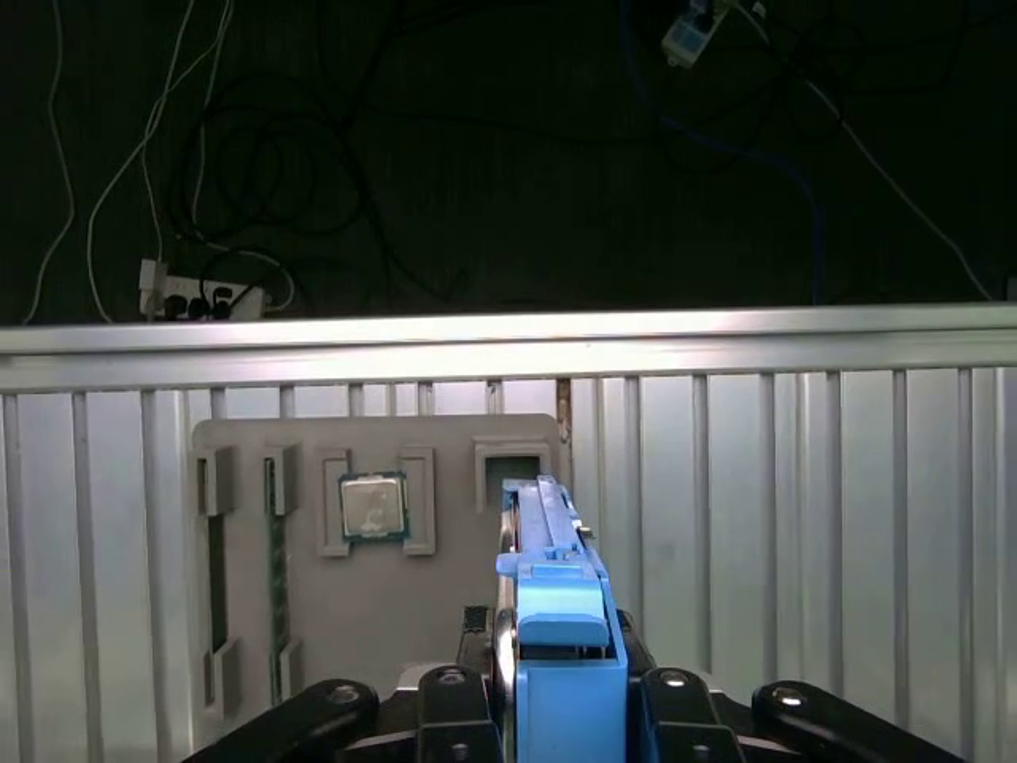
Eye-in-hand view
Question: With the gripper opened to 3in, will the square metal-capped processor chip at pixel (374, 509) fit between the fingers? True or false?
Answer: True.

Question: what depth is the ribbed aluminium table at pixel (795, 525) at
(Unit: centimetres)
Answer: 37.0

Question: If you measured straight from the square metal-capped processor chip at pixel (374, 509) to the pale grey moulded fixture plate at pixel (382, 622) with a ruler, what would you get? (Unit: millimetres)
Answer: 67

